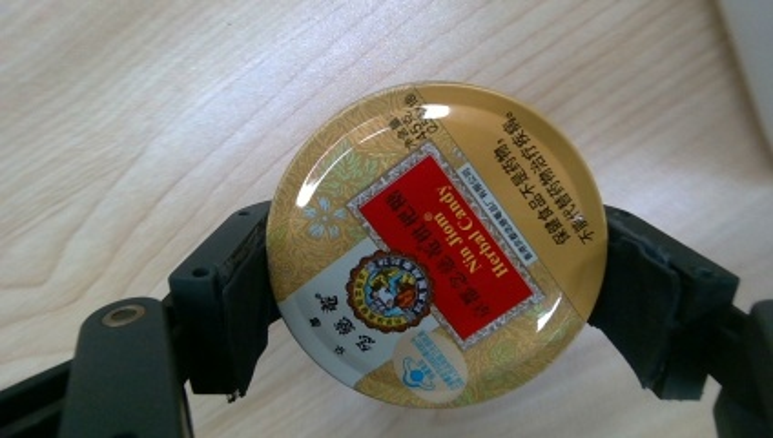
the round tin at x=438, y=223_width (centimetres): 6.0
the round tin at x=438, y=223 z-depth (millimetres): 69
